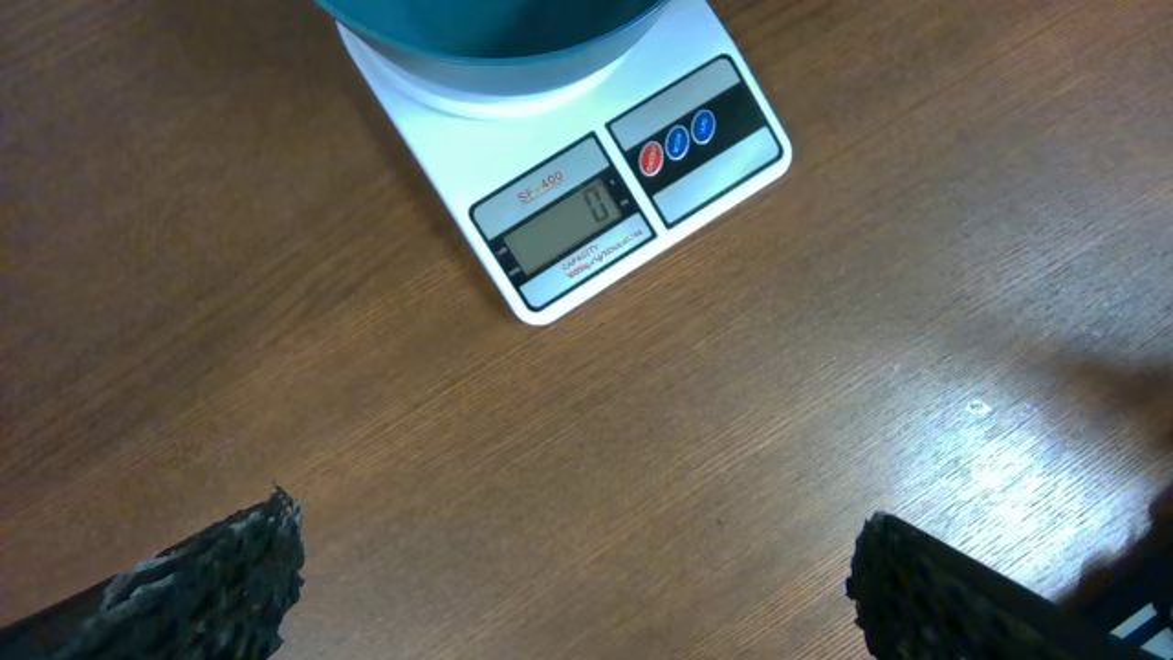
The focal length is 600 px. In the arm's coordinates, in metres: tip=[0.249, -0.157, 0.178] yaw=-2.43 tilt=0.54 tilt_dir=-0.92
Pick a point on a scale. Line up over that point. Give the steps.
Scale: at (583, 171)
Where the gripper would land: (570, 437)
Gap right in the image ~ 0.004 m
Gap up in the image ~ 0.122 m
Image right, in the arm's axes = (cos(yaw), sin(yaw)) = (cos(-2.43), sin(-2.43)) = (-0.757, -0.653)
Image up, in the arm's axes = (-sin(yaw), cos(yaw)) = (0.653, -0.757)
Move = gap right * image right + gap up * image up = 0.004 * (-0.757, -0.653) + 0.122 * (0.653, -0.757) = (0.077, -0.095) m
New position = tip + move = (0.249, -0.157) + (0.077, -0.095) = (0.326, -0.252) m
Length of the move = sqrt(0.077**2 + (-0.095)**2) = 0.122 m
Lined up already (within 0.02 m)? 0.122 >= 0.02, so no
